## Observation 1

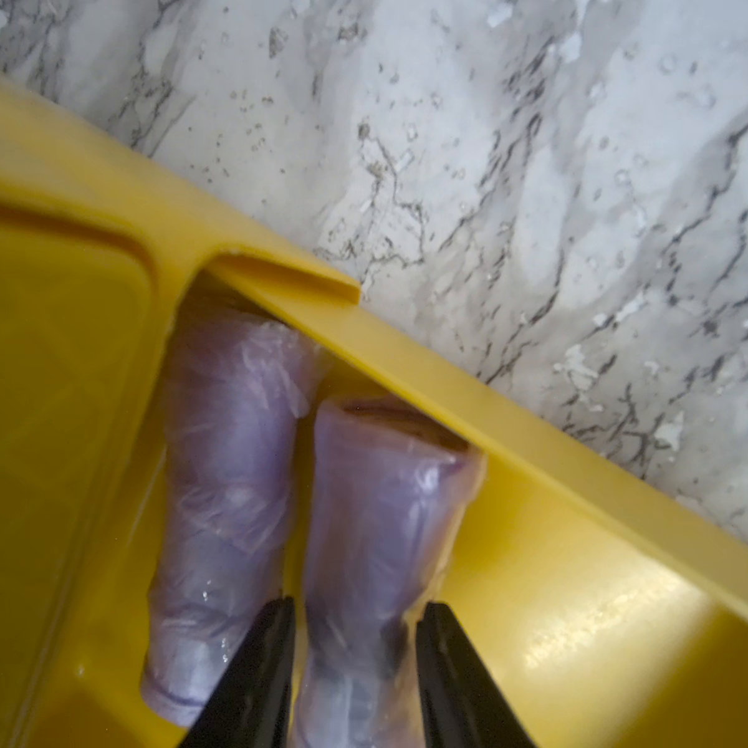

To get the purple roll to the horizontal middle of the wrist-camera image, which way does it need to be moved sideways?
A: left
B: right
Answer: B
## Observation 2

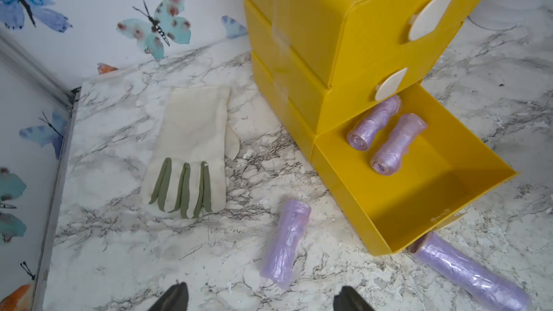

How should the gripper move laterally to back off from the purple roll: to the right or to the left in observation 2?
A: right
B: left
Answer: B
